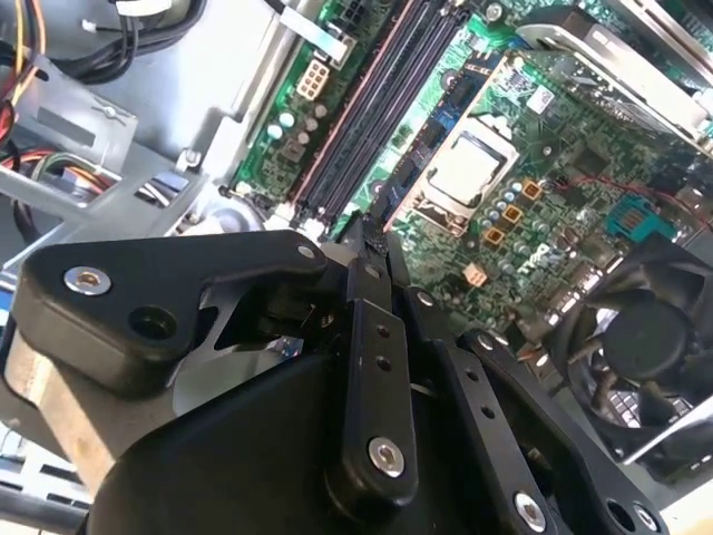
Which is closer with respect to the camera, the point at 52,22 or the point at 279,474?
the point at 279,474

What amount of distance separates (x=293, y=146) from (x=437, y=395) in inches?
7.89

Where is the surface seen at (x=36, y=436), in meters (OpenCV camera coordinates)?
(-0.056, 0.030, 0.076)

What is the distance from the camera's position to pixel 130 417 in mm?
65

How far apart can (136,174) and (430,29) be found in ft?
0.580

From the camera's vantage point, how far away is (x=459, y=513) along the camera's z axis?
0.221 feet

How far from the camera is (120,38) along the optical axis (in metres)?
0.231

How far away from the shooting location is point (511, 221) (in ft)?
0.938

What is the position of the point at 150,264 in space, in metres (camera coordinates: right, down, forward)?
(-0.037, 0.000, 0.080)

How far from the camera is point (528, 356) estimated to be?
306 mm

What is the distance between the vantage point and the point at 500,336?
33.9 centimetres

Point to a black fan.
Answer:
[657,336]

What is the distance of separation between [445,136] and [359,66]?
92 millimetres

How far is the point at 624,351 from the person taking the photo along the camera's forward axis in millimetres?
228

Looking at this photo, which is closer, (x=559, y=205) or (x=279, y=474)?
(x=279, y=474)

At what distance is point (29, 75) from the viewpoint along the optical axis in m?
0.201

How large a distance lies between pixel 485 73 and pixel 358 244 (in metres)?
0.094

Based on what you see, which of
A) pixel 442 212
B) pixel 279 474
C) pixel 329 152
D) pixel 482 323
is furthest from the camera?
pixel 482 323
